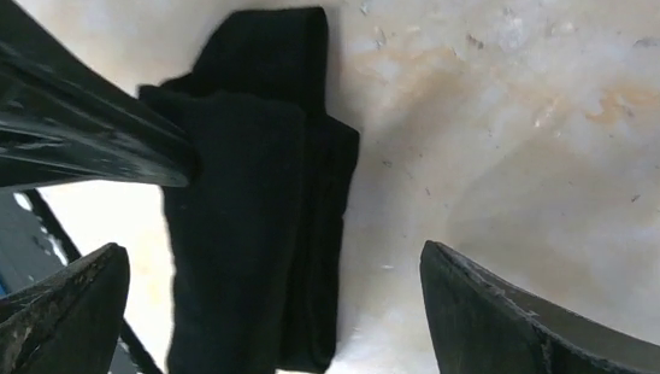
1. Distance of point (441, 363) from the lens?
A) 2.4 inches
B) 5.2 inches
C) 1.1 inches
D) 0.5 inches
B) 5.2 inches
2. Distance of point (453, 355) from the lens?
A) 19.2 inches
B) 9.7 inches
C) 4.9 inches
C) 4.9 inches
3. Distance of point (196, 290) from the lens?
A) 19.6 inches
B) 10.6 inches
C) 5.8 inches
C) 5.8 inches
4. Distance of point (280, 173) from the lens?
A) 2.7 inches
B) 1.3 inches
C) 5.5 inches
D) 11.3 inches
C) 5.5 inches
5. Distance of point (252, 9) from the lens?
A) 50.3 inches
B) 25.6 inches
C) 6.6 inches
D) 13.0 inches
C) 6.6 inches
6. Distance of point (34, 328) from the lens?
A) 3.4 inches
B) 1.6 inches
C) 0.8 inches
A) 3.4 inches
